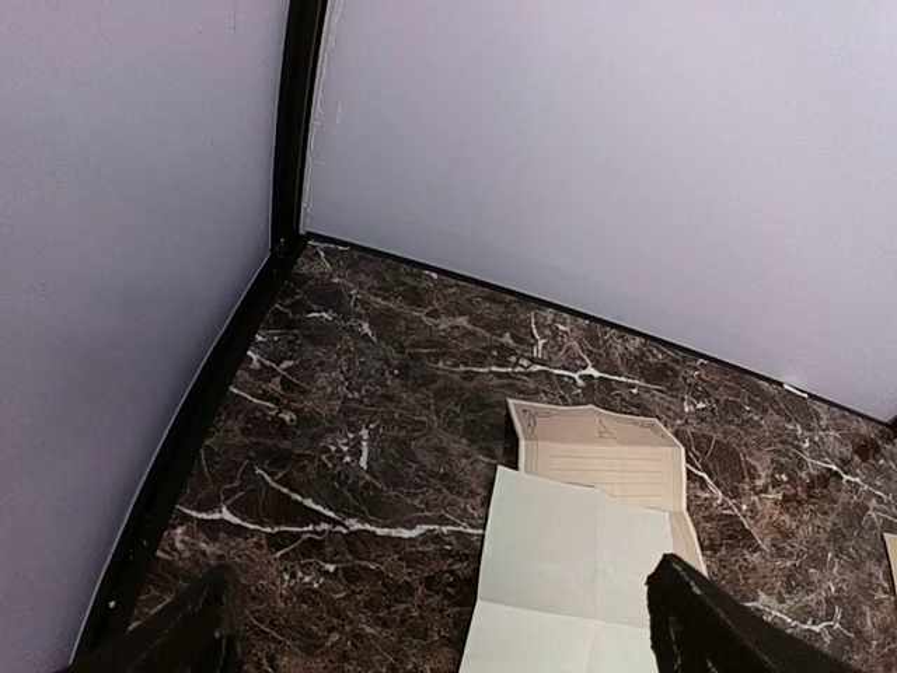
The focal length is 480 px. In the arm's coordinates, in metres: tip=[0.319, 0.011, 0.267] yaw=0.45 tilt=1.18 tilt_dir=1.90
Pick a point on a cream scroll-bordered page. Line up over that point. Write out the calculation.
Cream scroll-bordered page: pixel (627, 456)
Where the gripper would land: (346, 663)
Gap right in the image ≈ 0.248 m
Gap up in the image ≈ 0.185 m
Image right, in the arm's axes = (cos(yaw), sin(yaw)) = (cos(0.45), sin(0.45)) = (0.900, 0.435)
Image up, in the arm's axes = (-sin(yaw), cos(yaw)) = (-0.435, 0.900)
Move = gap right × image right + gap up × image up = 0.248 × (0.900, 0.435) + 0.185 × (-0.435, 0.900) = (0.143, 0.274) m
Goal = tip + move = (0.319, 0.011) + (0.143, 0.274) = (0.462, 0.285) m
Distance to move = √(0.143² + 0.274²) = 0.309 m
Lined up before the move (within 0.02 m)? 0.309 ≥ 0.02, so no
